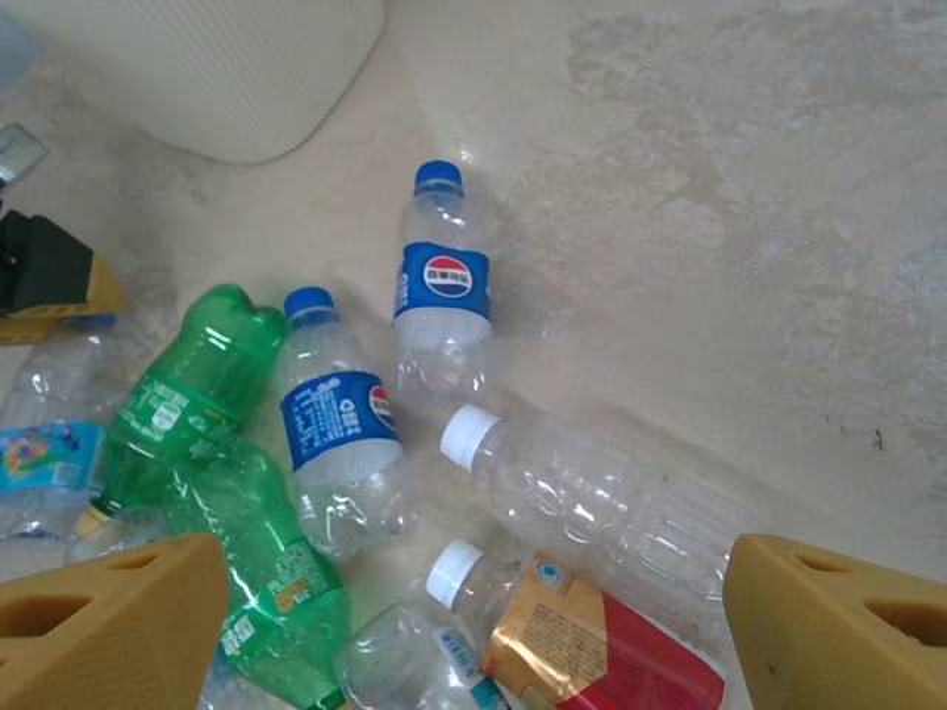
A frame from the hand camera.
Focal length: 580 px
What's the horizontal offset of the green bottle at (201, 388) from the tool tip in this view (centimetres)? left 15.1
What's the remaining forward stroke to the green bottle at (201, 388) (centimetres)? Number only. 20.7
how far away is the blue-capped bottle at (357, 487) from the camera in this shot
I need it in centimetres. Number only. 28.2
Estimate how far the blue-capped bottle at (357, 487) sits to the left or right of the gripper tips. I need it in centimetres. left 5.7
